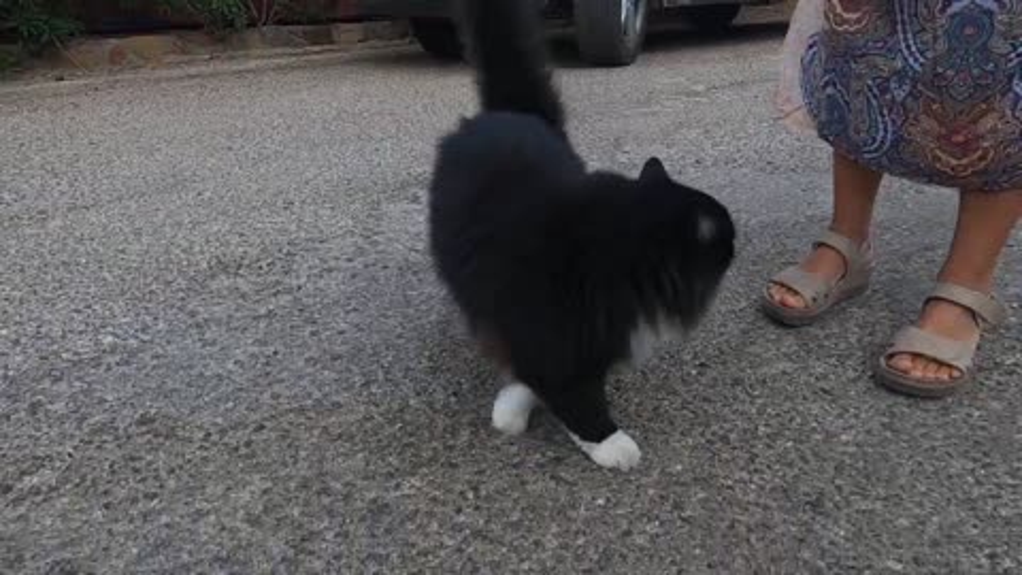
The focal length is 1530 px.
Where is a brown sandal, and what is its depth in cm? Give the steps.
Position in the image: (942, 346)
Opposite edges: (895, 390), (993, 297)
Apparent size = √((993 - 895)² + (390 - 297)²) = 135 px
Actual size ≈ 18.0 cm
Depth = focal length × actual size / apparent size = 1530 × 18.0 / 135 = 204.0 cm
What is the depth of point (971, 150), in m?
1.977
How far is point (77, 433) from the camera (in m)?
1.953
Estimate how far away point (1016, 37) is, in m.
1.905
